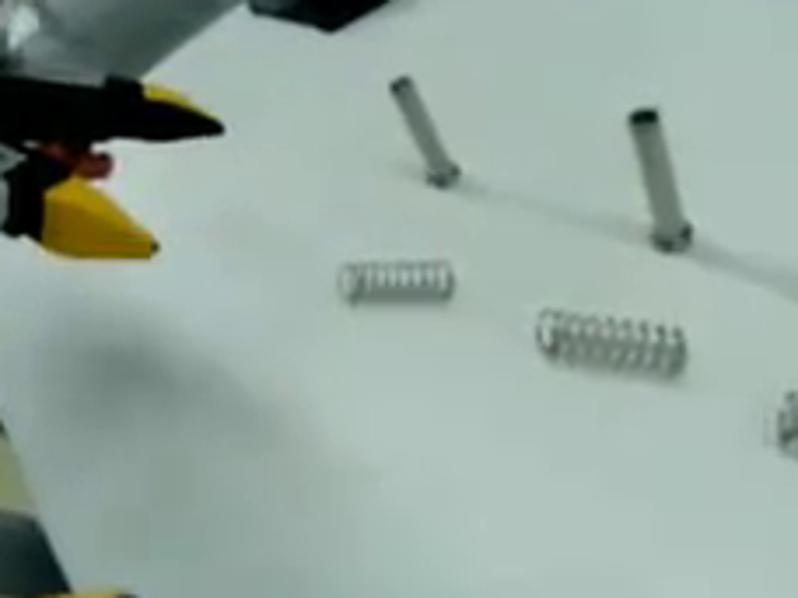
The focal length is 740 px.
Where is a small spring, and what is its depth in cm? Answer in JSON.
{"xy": [575, 337], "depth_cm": 25.7}
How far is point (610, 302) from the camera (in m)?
0.270
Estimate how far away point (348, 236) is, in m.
0.360
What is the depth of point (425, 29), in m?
0.523
